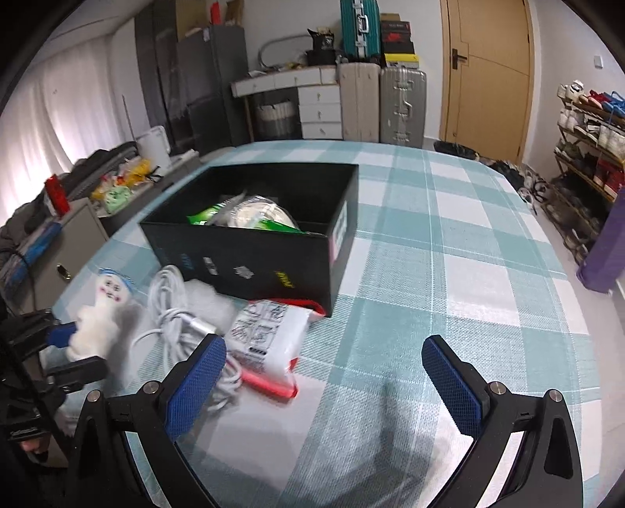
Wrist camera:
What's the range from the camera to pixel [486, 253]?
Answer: 0.22 metres
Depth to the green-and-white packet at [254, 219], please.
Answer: 0.20 metres
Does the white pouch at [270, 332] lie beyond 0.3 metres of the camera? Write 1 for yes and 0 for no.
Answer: 0
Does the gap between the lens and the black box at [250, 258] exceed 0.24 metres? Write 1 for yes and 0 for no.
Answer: 0
